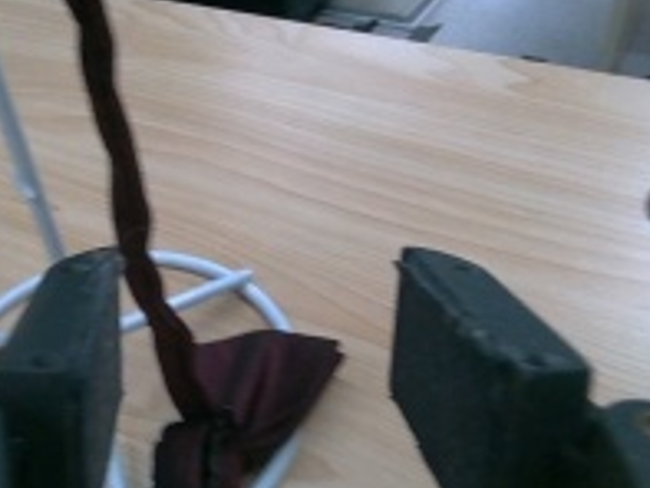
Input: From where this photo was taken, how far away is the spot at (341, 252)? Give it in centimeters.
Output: 28.4 centimeters.
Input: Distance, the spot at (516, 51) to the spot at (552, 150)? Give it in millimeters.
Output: 1425 millimeters.
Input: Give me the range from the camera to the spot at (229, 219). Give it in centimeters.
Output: 29.9 centimeters.
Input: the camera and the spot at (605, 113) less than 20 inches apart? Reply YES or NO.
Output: YES.
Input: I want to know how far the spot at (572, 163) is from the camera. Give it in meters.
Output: 0.317 meters.
